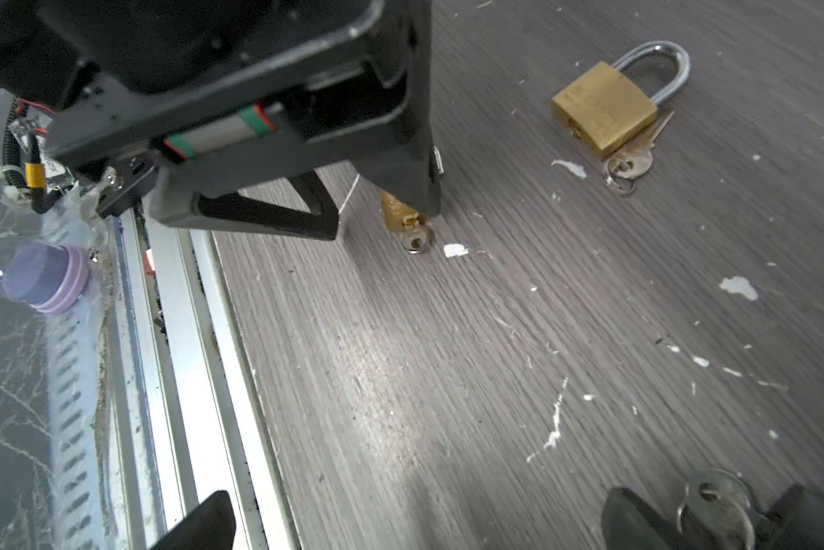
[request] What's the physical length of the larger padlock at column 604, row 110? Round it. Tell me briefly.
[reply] The estimate for the length of the larger padlock at column 604, row 110 is 6 cm.
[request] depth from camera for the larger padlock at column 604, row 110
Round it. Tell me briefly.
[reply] The distance between the lens and the larger padlock at column 604, row 110 is 16 cm.
